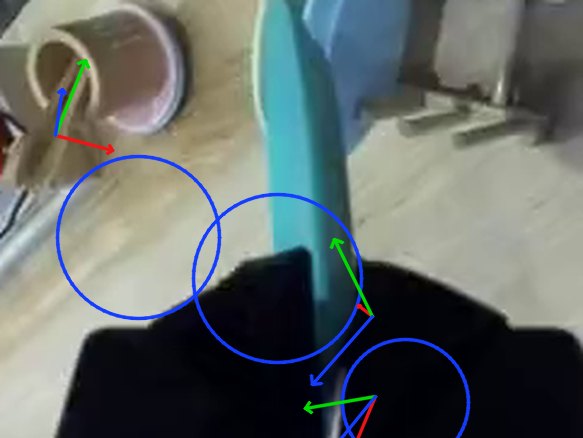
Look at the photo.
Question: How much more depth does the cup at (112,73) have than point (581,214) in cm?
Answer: approximately 8.6cm

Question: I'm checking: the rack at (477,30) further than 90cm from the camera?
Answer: nope

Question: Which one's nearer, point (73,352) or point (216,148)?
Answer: point (216,148)

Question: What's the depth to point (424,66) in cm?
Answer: approximately 45.4cm

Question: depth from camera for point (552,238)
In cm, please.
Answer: approximately 43.5cm

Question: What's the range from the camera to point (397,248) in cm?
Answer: approximately 48.8cm

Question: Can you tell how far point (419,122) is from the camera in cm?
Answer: approximately 43.1cm

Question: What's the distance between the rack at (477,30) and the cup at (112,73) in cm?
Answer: approximately 20.9cm

